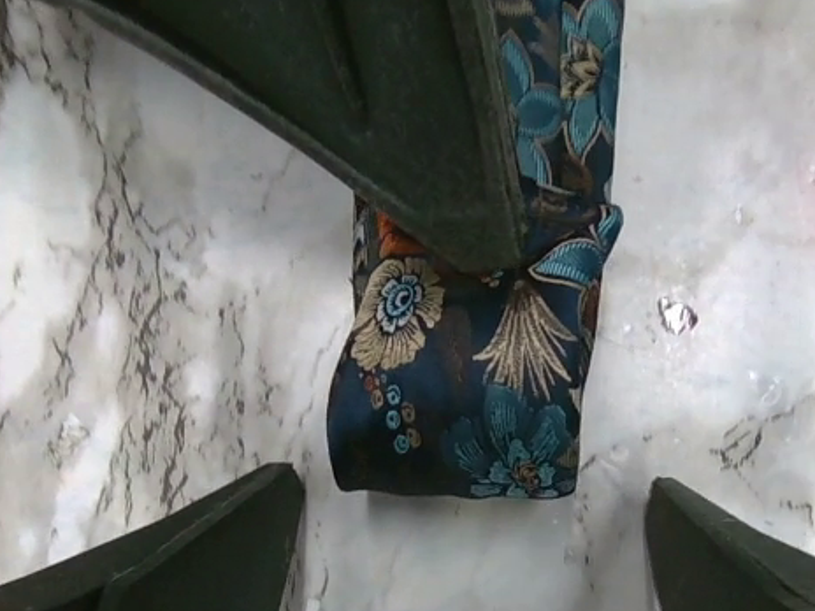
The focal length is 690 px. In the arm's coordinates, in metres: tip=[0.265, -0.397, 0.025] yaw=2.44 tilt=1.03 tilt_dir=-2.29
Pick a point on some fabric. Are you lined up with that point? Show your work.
Fabric: at (461, 371)
Spot straight below the gripper: (458, 497)
Error right in the picture ≈ 0.002 m
Error up in the picture ≈ 0.020 m
Picture right, in the arm's axes = (cos(yaw), sin(yaw)) = (cos(2.44), sin(2.44)) = (-0.764, 0.645)
Picture up, in the arm's axes = (-sin(yaw), cos(yaw)) = (-0.645, -0.764)
Move = error right · picture right + error up · picture up = 0.002 · (-0.764, 0.645) + 0.020 · (-0.645, -0.764) = (-0.014, -0.014) m
Target = tip + move = (0.265, -0.397) + (-0.014, -0.014) = (0.251, -0.411) m
Distance to move = √((-0.014)² + (-0.014)²) = 0.01980 m
Lined up (within 0.02 m)? 0.01980 < 0.02, so yes
